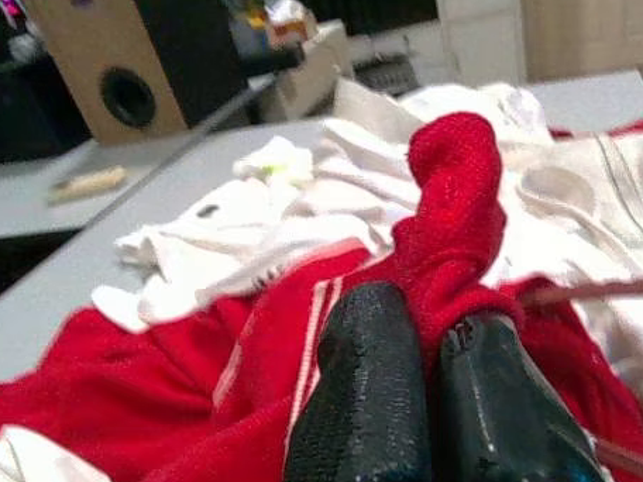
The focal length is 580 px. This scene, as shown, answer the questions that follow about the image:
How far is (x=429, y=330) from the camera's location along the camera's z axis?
0.251ft

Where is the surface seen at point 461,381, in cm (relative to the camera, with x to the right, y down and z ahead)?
(1.7, 1.7, 6.6)

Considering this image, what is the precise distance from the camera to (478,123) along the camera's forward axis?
10.0 cm

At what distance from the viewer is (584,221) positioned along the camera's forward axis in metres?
0.361

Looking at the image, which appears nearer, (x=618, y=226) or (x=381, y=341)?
(x=381, y=341)

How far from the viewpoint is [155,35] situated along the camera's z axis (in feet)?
3.208

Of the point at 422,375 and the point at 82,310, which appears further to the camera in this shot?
the point at 82,310

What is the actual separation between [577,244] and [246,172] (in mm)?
501

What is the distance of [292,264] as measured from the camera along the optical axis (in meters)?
0.349

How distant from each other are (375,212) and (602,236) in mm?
144

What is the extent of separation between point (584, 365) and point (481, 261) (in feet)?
0.620

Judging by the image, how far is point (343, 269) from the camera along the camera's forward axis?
1.035ft

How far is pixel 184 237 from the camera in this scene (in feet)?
1.959

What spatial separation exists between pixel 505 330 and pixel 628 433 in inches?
8.27

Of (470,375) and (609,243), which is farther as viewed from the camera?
(609,243)

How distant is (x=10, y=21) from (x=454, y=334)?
4.284 ft

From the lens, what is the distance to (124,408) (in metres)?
0.366

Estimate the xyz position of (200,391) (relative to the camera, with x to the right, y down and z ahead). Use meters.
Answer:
(-0.074, 0.093, 0.358)

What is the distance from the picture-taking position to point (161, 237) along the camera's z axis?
23.61 inches

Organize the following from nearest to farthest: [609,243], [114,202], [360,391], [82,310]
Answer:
1. [360,391]
2. [609,243]
3. [82,310]
4. [114,202]

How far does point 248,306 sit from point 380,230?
0.096m

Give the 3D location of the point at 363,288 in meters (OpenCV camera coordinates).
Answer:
(0.006, 0.007, 0.082)

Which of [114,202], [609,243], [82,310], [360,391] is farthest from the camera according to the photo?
[114,202]
